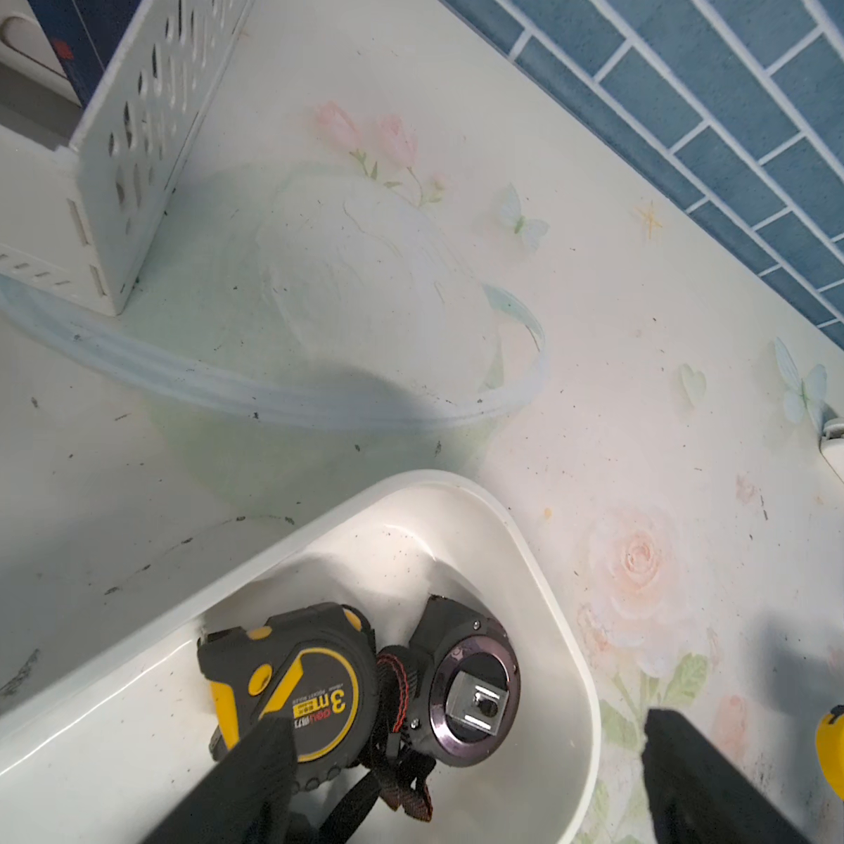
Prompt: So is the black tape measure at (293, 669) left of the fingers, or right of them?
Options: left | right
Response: left

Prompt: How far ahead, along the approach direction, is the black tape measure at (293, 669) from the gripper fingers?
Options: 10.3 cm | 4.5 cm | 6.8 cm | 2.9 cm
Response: 6.8 cm

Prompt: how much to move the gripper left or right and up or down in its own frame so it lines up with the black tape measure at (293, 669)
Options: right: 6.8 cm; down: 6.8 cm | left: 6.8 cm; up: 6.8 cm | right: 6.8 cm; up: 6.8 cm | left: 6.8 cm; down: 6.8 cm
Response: left: 6.8 cm; down: 6.8 cm

